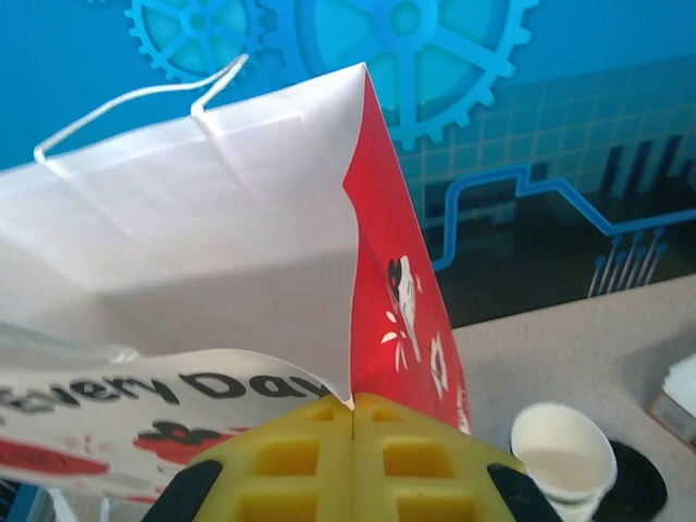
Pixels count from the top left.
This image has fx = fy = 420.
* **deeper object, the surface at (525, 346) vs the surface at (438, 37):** surface at (525, 346)
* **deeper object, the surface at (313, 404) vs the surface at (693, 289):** surface at (693, 289)
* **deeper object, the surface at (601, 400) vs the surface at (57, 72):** surface at (601, 400)
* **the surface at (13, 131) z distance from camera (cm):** 43
